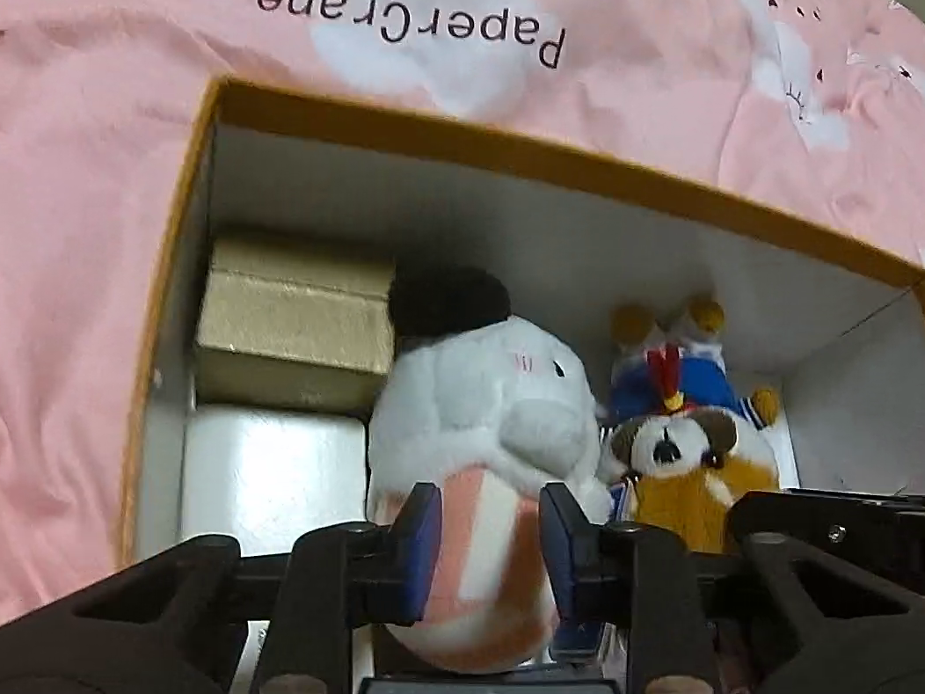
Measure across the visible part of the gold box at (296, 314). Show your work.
Real span ≈ 5.0 cm
Edges: (289, 407), (303, 242)
Span in the image = √((303 − 289)² + (407 − 242)²) = 166 px
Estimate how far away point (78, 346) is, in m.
0.193
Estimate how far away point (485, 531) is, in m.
0.156
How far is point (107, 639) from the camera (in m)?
0.061
